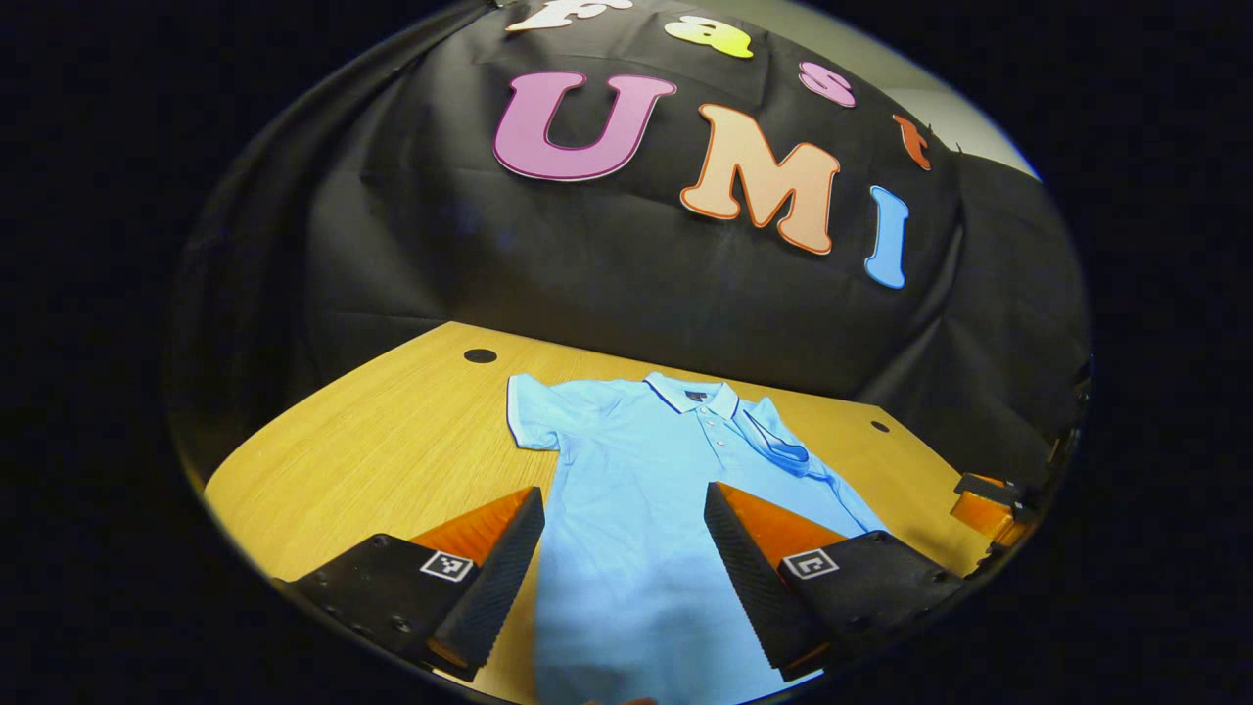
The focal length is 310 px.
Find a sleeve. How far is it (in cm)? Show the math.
Pixel: (550, 412)
Edge pixels: (506, 409), (599, 419)
Size in the image = √((599 - 506)² + (419 - 409)²) = 94 px
Actual size ≈ 11.2 cm
Distance from the camera = focal length × actual size / size in the image = 310 × 11.2 / 94 = 36.9 cm
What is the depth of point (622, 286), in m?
0.541
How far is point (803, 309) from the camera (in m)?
0.559
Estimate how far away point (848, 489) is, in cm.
28.5
